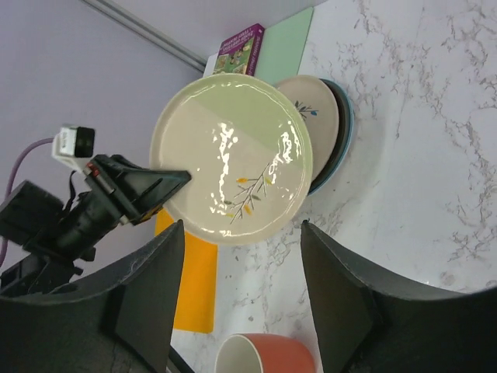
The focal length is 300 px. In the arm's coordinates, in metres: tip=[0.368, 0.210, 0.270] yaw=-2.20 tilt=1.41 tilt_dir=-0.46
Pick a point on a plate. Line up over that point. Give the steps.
Plate: pixel (230, 130)
Where the gripper would land: (430, 284)
Offset right in the picture: about -0.128 m
Offset up in the picture: about 0.184 m
Picture right, in the arm's axes = (cos(yaw), sin(yaw)) = (cos(-2.20), sin(-2.20)) = (-0.589, -0.808)
Picture up, in the arm's axes = (-sin(yaw), cos(yaw)) = (0.808, -0.589)
Move = offset right * picture right + offset up * picture up = -0.128 * (-0.589, -0.808) + 0.184 * (0.808, -0.589) = (0.224, -0.005) m
Goal = tip + move = (0.368, 0.210) + (0.224, -0.005) = (0.592, 0.205) m
Distance to move = sqrt(0.224^2 + (-0.005)^2) = 0.224 m
Lined up to begin with (within 0.02 m)? 0.224 >= 0.02, so no
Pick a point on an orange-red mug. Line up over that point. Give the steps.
Orange-red mug: pixel (244, 353)
Where the gripper would land: (430, 284)
Offset right in the picture: about -0.206 m
Offset up in the picture: about -0.061 m
Picture right, in the arm's axes = (cos(yaw), sin(yaw)) = (cos(-2.20), sin(-2.20)) = (-0.589, -0.808)
Picture up, in the arm's axes = (-sin(yaw), cos(yaw)) = (0.808, -0.589)
Move = offset right * picture right + offset up * picture up = -0.206 * (-0.589, -0.808) + (-0.061) * (0.808, -0.589) = (0.072, 0.202) m
Goal = tip + move = (0.368, 0.210) + (0.072, 0.202) = (0.440, 0.412) m
Distance to move = sqrt(0.072^2 + 0.202^2) = 0.214 m
Lined up to begin with (within 0.02 m)? 0.214 >= 0.02, so no
